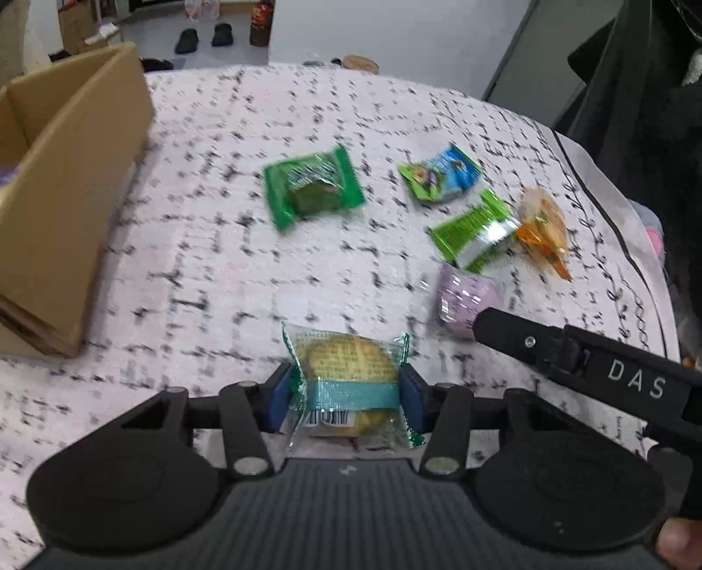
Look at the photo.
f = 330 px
Q: After rotating the image 180 degrees, would the dark green packet near 303,187 be shown lower than the blue-green packet near 347,386?
A: Yes.
Q: If y grows downward from the top of the photo, does the dark green packet near 303,187 have a bigger y than the blue-green packet near 347,386?
A: No.
